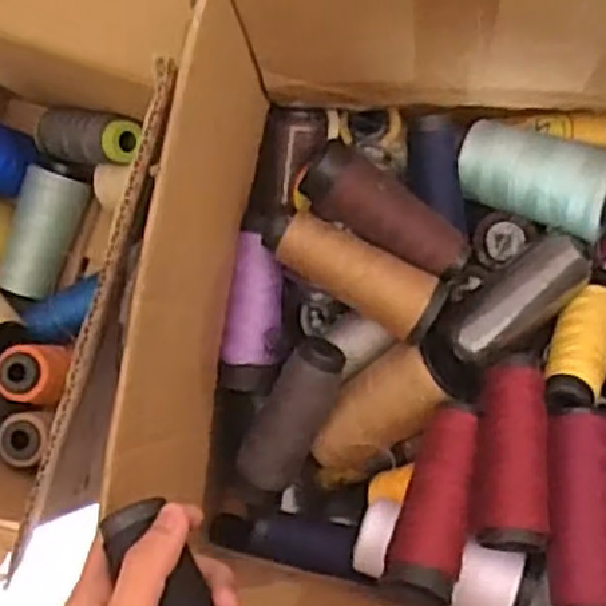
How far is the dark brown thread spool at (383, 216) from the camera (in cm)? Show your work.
Edges: (306, 167), (467, 250)
Real span ≈ 11.6 cm
Apparent span = √((467 − 306)² + (250 − 167)²) = 181 px
Focal length ≈ 930 px
Distance = focal length × real span ÷ apparent span = 930 × 11.6 ÷ 181 = 59.6 cm
